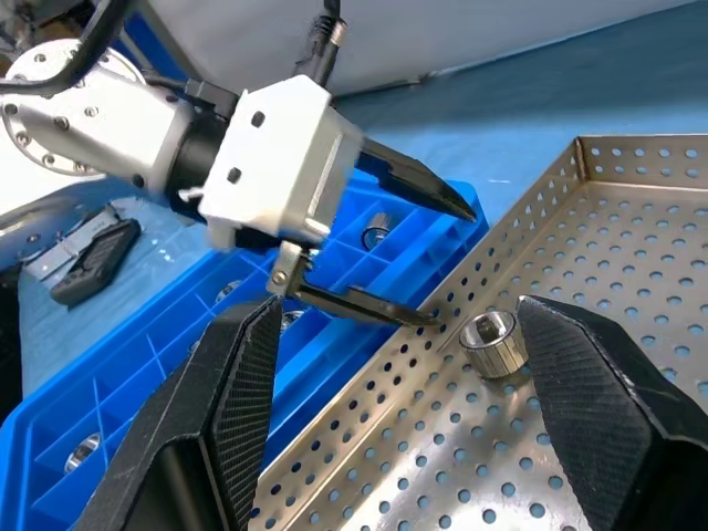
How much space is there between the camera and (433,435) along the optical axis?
23.0 cm

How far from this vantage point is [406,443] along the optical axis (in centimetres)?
23.5

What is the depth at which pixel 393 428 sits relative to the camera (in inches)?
9.53

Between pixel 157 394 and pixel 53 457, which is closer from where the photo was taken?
pixel 157 394

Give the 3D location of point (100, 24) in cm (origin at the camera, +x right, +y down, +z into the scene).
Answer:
(-7.6, -7.6, 13.2)

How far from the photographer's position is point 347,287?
0.750ft

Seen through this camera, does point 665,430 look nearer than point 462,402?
Yes

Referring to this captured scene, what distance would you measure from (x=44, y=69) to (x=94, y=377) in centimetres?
29.4

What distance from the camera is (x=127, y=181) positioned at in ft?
0.62

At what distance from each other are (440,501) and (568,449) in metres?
0.14

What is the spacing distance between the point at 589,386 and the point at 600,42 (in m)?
0.58

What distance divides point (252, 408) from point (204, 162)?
0.14 m

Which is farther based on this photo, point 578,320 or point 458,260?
point 458,260

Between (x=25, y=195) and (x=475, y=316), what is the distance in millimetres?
246

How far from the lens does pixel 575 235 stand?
11.39 inches

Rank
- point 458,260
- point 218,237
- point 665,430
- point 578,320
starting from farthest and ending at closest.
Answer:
point 458,260, point 218,237, point 578,320, point 665,430

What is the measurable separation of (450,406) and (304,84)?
17.7 cm

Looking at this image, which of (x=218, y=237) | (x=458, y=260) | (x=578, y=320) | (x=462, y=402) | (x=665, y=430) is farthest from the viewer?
(x=458, y=260)

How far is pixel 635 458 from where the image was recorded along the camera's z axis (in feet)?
0.20

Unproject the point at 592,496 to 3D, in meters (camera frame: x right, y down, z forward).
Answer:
(0.040, 0.037, 0.072)

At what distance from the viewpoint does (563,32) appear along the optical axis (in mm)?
533

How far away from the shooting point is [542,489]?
18.9 centimetres

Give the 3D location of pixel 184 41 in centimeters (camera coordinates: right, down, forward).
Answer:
(-39.2, -54.8, 102.5)
